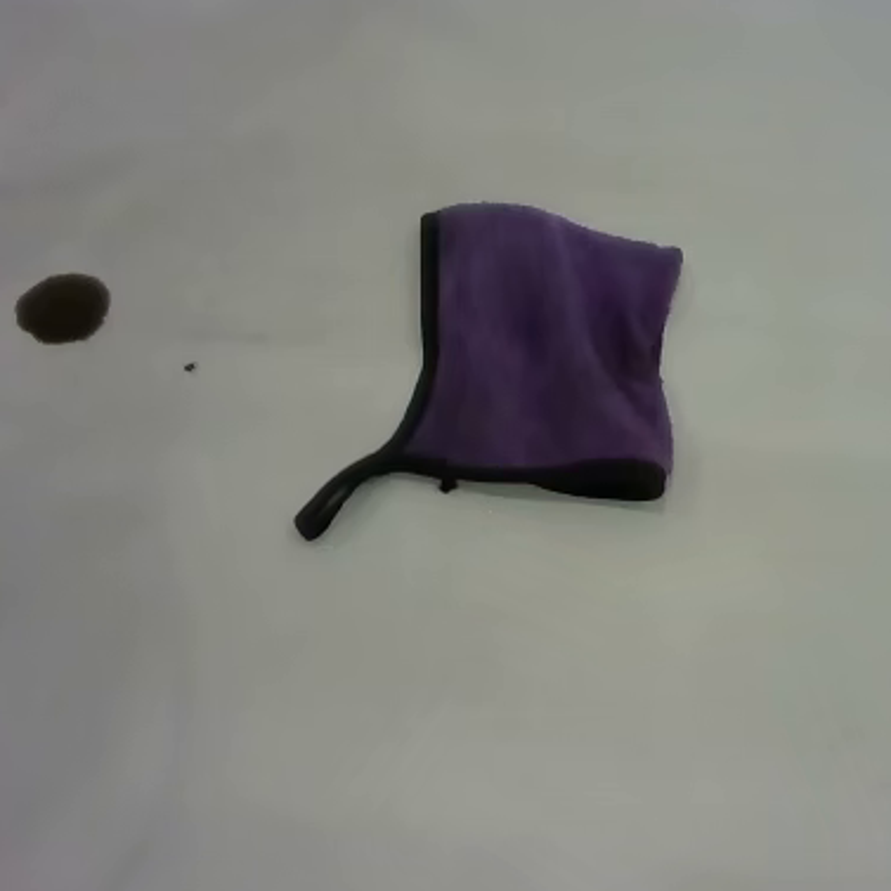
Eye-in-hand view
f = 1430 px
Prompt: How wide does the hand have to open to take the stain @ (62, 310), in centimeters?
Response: 3.7 cm.

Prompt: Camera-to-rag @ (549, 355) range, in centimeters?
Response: 56.9 cm.

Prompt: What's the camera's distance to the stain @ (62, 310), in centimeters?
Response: 58.5 cm.

